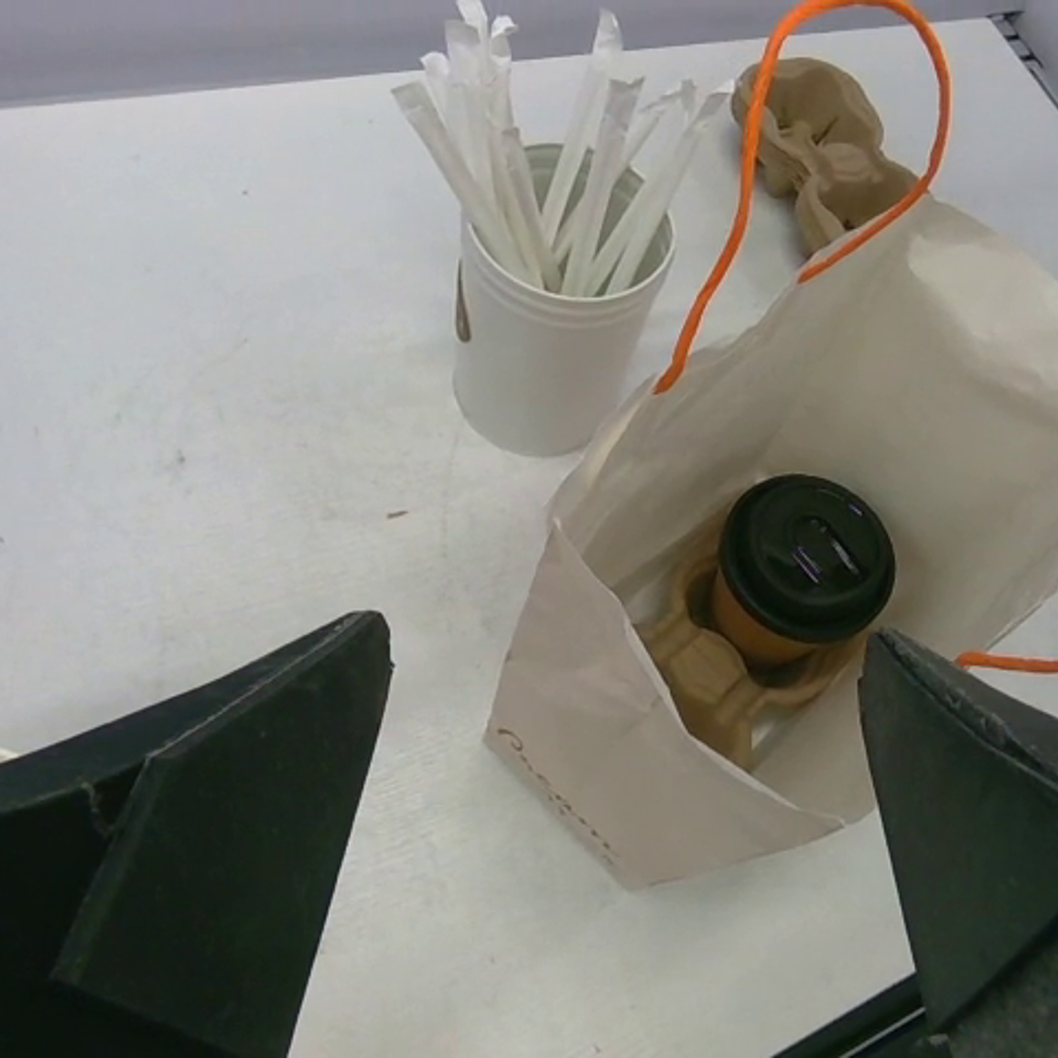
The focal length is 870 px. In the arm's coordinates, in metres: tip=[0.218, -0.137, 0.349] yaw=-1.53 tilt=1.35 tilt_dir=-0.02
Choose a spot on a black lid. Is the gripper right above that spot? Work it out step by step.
Black lid: pixel (803, 552)
Going straight down, the gripper lands at: (490, 851)
Offset right in the picture ~ 0.129 m
Offset up in the picture ~ 0.128 m
Picture right, in the arm's axes = (cos(yaw), sin(yaw)) = (cos(-1.53), sin(-1.53)) = (0.041, -0.999)
Picture up, in the arm's axes = (-sin(yaw), cos(yaw)) = (0.999, 0.041)
Move = offset right * picture right + offset up * picture up = 0.129 * (0.041, -0.999) + 0.128 * (0.999, 0.041) = (0.133, -0.124) m
Target = tip + move = (0.218, -0.137) + (0.133, -0.124) = (0.351, -0.261) m
Length of the move = sqrt(0.133**2 + (-0.124)**2) = 0.182 m
Lined up (within 0.02 m)? 0.182 >= 0.02, so no
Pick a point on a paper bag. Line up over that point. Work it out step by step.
Paper bag: pixel (931, 375)
Going straight down, the gripper lands at: (490, 851)
Offset right in the picture ~ 0.156 m
Offset up in the picture ~ 0.176 m
Picture right, in the arm's axes = (cos(yaw), sin(yaw)) = (cos(-1.53), sin(-1.53)) = (0.041, -0.999)
Picture up, in the arm's axes = (-sin(yaw), cos(yaw)) = (0.999, 0.041)
Move = offset right * picture right + offset up * picture up = 0.156 * (0.041, -0.999) + 0.176 * (0.999, 0.041) = (0.182, -0.149) m
Target = tip + move = (0.218, -0.137) + (0.182, -0.149) = (0.400, -0.286) m
Length of the move = sqrt(0.182**2 + (-0.149)**2) = 0.235 m
Lined up already (within 0.02 m)? 0.235 >= 0.02, so no
